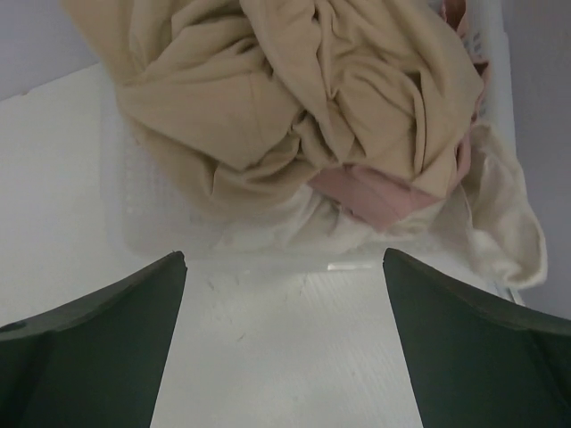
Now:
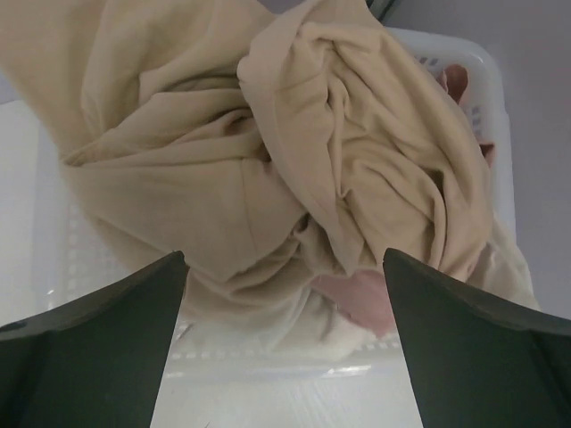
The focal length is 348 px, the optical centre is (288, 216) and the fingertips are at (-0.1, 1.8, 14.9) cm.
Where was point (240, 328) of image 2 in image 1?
[260, 224]
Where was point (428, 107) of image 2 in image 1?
[405, 15]
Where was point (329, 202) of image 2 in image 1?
[320, 98]
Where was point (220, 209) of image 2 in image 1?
[233, 111]
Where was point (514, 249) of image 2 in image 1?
[510, 157]
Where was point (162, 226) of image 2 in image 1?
[191, 129]
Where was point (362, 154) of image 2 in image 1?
[352, 66]
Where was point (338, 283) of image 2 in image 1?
[340, 184]
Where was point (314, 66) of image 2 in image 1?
out of view
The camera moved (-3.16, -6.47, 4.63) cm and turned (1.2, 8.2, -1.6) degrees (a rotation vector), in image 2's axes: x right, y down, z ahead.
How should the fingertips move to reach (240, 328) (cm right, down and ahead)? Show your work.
Match in image 1: (260, 224)
Lens distortion: small
Without the rotation = (260, 224) rotated by (-1.2, -8.2, 1.6) degrees = (209, 230)
Disparity in y = 230 - 328 = -98 px
Pixels from centre = 230 - 216 = 14 px
Depth = (focal length * move down - pixels from centre * move ahead) / disparity = (348 * (-6.47) - 14 * 4.63) / (-98) = (-2251.56 - 64.82) / (-98) = -2316.38 / (-98) = 23.6 cm
Right of the camera = (x - centre x) * depth / focal length = (240 - 288) * 23.6 / 348 = -3.3 cm
Down from the camera = (y - centre y) * depth / focal length = (328 - 216) * 23.6 / 348 = 7.6 cm
From the fingertips = (right, down, depth) - fingertips = (-3.3, 7.6, 23.6) - (-0.1, 1.8, 14.9) = (-3.2, 5.8, 8.7) cm
Between the fingers? no
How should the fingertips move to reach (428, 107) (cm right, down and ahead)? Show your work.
Match in image 1: (405, 15)
Lens distortion: small
Without the rotation = (405, 15) rotated by (-1.2, -8.2, 1.6) degrees = (356, 34)
Disparity in y = 34 - 107 = -73 px
Pixels from centre = 34 - 216 = -182 px
Depth = (focal length * move down - pixels from centre * move ahead) / disparity = (348 * (-6.47) - (-182) * 4.63) / (-73) = (-2251.56 - (-842.66)) / (-73) = -1408.9 / (-73) = 19.3 cm
Right of the camera = (x - centre x) * depth / focal length = (428 - 288) * 19.3 / 348 = 7.8 cm
Down from the camera = (y - centre y) * depth / focal length = (107 - 216) * 19.3 / 348 = -6.0 cm
From the fingertips = (right, down, depth) - fingertips = (7.8, -6.0, 19.3) - (-0.1, 1.8, 14.9) = (7.9, -7.8, 4.4) cm
Between the fingers? no
